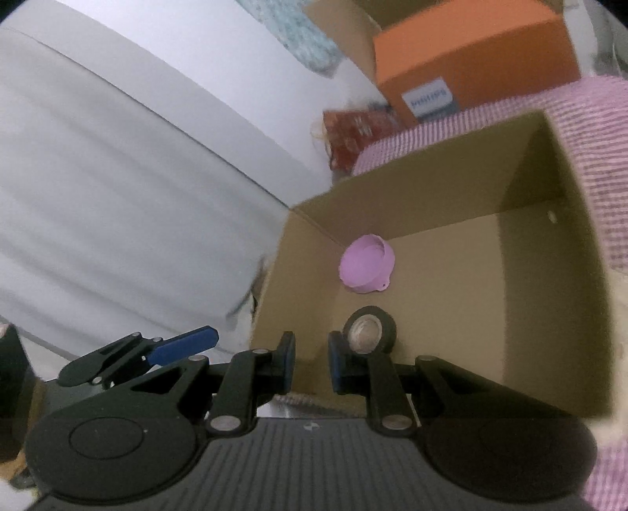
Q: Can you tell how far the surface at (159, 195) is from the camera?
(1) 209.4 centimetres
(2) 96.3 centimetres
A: 2
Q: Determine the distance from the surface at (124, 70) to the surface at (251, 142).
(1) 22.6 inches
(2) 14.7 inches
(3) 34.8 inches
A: 1
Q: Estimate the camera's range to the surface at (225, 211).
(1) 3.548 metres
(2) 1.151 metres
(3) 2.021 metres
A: 2
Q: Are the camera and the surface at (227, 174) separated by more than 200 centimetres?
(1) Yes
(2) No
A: 2
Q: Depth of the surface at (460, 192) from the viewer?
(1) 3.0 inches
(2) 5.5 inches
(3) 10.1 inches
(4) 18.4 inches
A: 3
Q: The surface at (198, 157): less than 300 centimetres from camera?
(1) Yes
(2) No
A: 1
